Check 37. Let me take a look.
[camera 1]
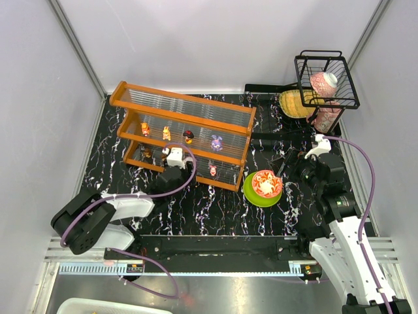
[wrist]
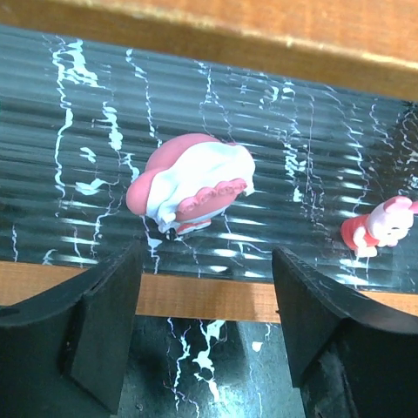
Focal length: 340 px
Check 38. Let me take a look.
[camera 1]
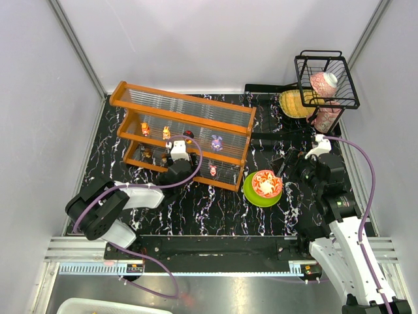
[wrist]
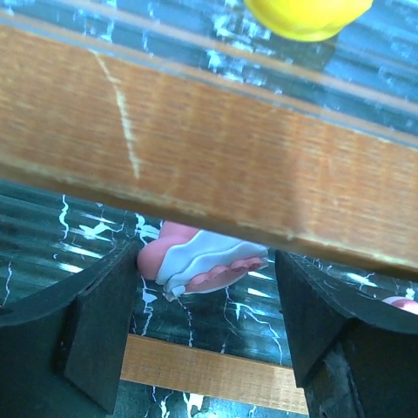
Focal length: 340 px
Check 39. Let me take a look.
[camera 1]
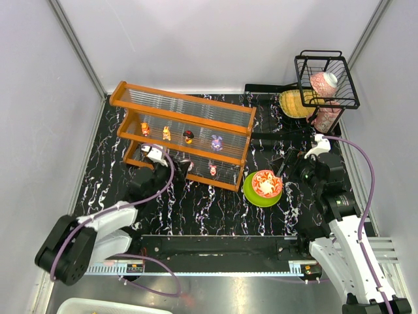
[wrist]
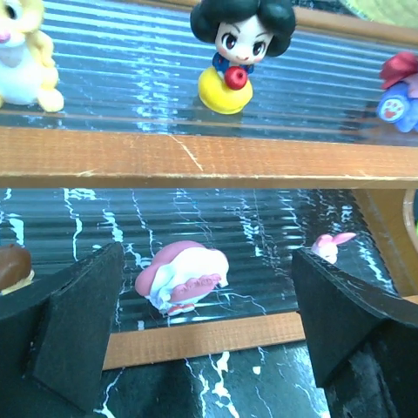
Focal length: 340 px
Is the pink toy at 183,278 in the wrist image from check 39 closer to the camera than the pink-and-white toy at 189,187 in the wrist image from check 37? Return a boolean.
False
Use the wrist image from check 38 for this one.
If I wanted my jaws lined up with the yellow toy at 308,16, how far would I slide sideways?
Right by 1.8 centimeters.
